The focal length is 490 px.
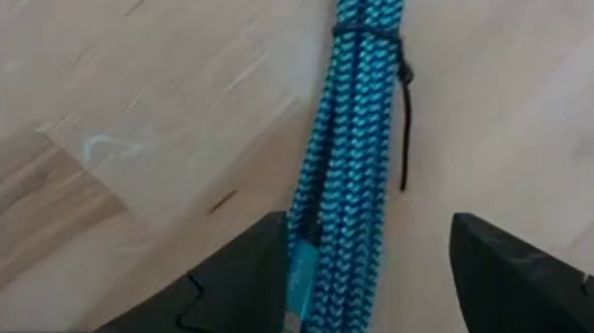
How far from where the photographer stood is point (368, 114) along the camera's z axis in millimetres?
111

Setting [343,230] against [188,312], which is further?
[343,230]

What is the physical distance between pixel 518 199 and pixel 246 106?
0.08 m

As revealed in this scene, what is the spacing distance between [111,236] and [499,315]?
0.09 meters

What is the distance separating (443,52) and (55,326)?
0.12 meters

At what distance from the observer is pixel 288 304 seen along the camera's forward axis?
114 mm

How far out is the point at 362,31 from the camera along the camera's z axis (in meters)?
0.11

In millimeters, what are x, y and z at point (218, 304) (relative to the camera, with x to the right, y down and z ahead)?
(-10, 18, 66)

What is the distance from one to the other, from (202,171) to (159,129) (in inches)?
0.56

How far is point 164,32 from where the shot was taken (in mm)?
116

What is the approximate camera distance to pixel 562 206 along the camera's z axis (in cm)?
13.7

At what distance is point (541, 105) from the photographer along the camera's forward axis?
0.13m

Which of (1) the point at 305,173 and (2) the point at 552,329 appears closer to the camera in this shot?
(2) the point at 552,329

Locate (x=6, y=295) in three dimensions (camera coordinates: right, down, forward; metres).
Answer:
(-0.068, 0.030, 0.120)

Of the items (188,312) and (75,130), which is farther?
(75,130)

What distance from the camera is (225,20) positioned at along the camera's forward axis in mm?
117

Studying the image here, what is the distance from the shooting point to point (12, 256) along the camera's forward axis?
0.12 metres

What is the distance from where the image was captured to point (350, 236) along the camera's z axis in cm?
11.3

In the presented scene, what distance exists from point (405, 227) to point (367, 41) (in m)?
0.05

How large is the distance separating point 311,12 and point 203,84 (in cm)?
3.1

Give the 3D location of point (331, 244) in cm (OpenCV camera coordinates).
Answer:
(0.8, 1.8, 11.2)
